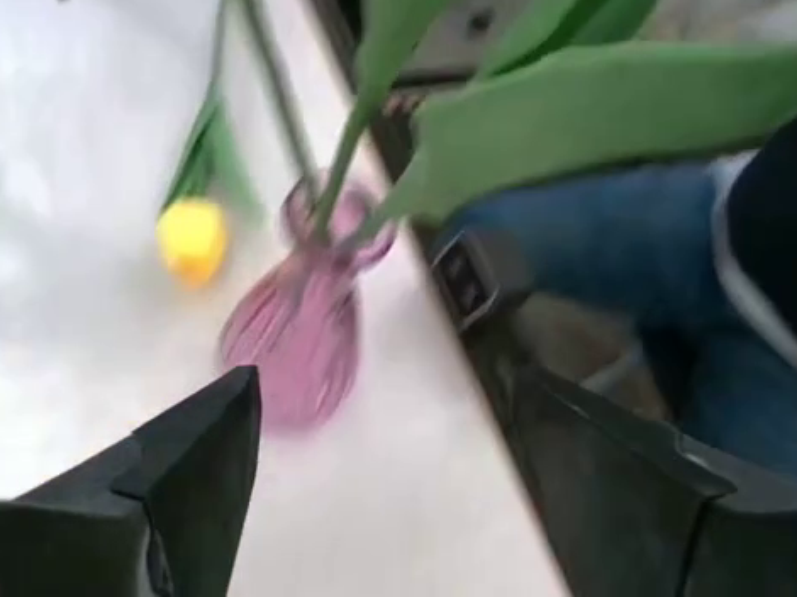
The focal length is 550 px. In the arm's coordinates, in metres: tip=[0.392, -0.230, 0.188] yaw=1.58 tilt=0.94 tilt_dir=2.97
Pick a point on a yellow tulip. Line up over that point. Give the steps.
Yellow tulip: at (192, 234)
Spot straight below the gripper: (270, 539)
Error right in the picture: about -0.055 m
Error up in the picture: about 0.135 m
Picture right, in the arm's axes = (cos(yaw), sin(yaw)) = (cos(1.58), sin(1.58)) = (-0.009, 1.000)
Picture up, in the arm's axes = (-sin(yaw), cos(yaw)) = (-1.000, -0.009)
Move = error right * picture right + error up * picture up = -0.055 * (-0.009, 1.000) + 0.135 * (-1.000, -0.009) = (-0.135, -0.056) m
New position = tip + move = (0.392, -0.230) + (-0.135, -0.056) = (0.257, -0.286) m
Distance to move = sqrt((-0.135)^2 + (-0.056)^2) = 0.146 m
Lined up already (within 0.02 m)? 0.146 >= 0.02, so no
